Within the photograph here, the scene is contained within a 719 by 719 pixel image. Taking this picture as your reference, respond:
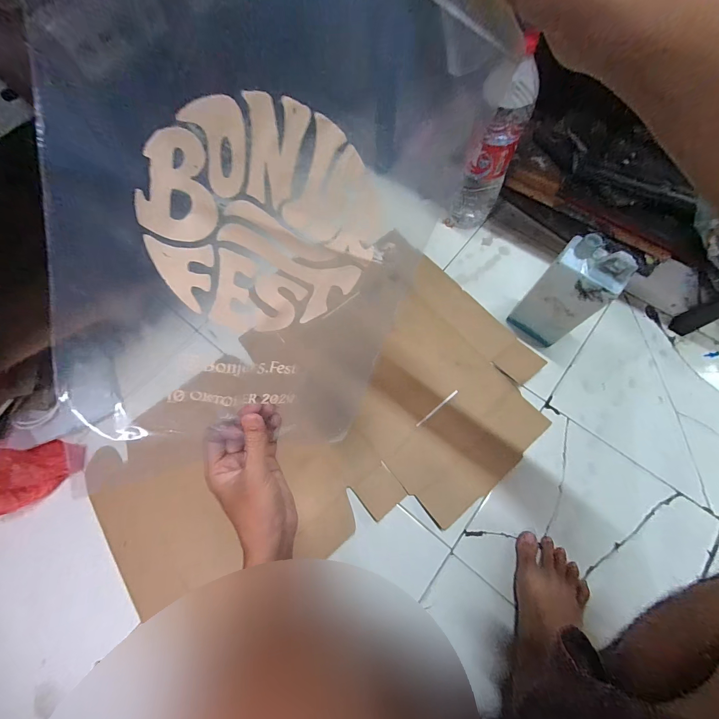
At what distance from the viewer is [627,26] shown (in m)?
0.16

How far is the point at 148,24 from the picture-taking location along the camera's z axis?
528 millimetres

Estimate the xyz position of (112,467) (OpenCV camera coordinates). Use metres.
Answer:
(-0.426, 0.187, 0.580)

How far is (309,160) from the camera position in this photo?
224 mm

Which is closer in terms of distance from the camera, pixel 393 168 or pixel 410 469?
pixel 410 469

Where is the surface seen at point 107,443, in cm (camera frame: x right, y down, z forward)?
(-45.0, 14.9, 60.0)

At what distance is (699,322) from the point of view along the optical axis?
2.046 ft

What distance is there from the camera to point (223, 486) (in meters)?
0.32

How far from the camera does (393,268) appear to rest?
0.70 meters

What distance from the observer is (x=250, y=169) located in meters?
0.22

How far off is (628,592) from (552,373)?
0.34 metres

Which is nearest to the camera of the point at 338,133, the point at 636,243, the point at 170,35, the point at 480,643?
the point at 338,133

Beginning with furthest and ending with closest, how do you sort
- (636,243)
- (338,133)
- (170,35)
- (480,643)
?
(636,243), (170,35), (480,643), (338,133)

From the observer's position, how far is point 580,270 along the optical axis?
47.1 cm

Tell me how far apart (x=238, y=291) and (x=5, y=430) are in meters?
0.58

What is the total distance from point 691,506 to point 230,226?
0.76 metres

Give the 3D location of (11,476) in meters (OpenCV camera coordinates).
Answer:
(-0.556, 0.187, 0.535)

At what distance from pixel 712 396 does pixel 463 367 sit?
16.87 inches

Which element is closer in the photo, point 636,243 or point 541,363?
point 541,363

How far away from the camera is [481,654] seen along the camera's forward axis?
46.9cm

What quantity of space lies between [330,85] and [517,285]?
1.858 ft

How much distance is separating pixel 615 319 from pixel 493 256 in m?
0.26
